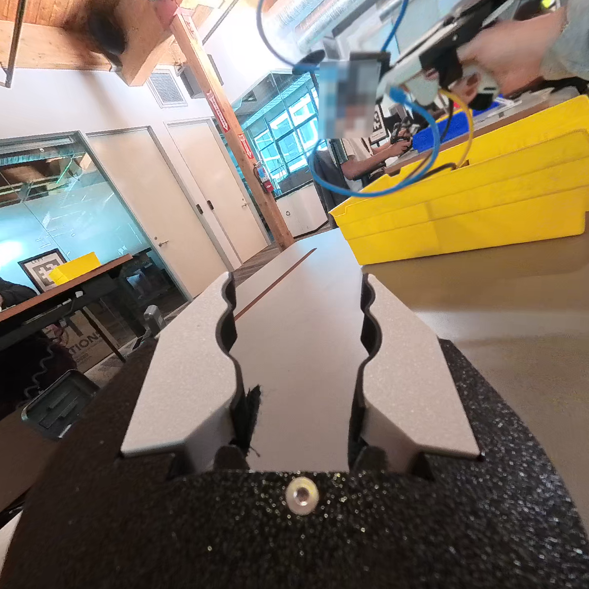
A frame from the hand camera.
Tell me the distance between the camera and point column 256, row 320.
Answer: 0.46 m
Determine whether point column 396, row 205 is located at a distance greater than 0.28 m from the camera.
Answer: yes
Tell me which of the grey table at column 506, row 347 and point column 193, row 156 is more distant from the lens.
Answer: point column 193, row 156
Checking: how far is point column 155, row 430 from my camera right now?
Answer: 0.06 m
Taking depth into account, what's the distance between point column 396, row 205 and the grey table at column 506, row 347?
Answer: 0.23 m
What is the distance between the camera and point column 218, row 14?
Answer: 4.07 m
I want to know how far point column 187, row 282 is from the camera.
Answer: 4.28 m
How far is point column 60, row 226 from where the picture was taken?
Answer: 3.23 m
